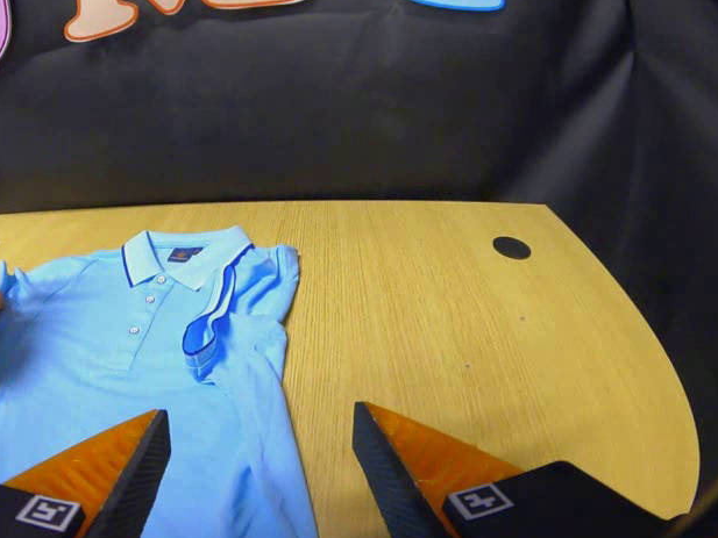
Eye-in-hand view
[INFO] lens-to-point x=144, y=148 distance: 448 mm
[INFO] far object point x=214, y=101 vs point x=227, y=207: point x=227, y=207
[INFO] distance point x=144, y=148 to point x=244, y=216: 193 mm
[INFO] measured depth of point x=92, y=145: 422 mm
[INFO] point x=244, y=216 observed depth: 503 mm
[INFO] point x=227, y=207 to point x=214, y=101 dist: 181 mm
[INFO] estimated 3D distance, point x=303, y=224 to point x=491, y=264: 254 mm
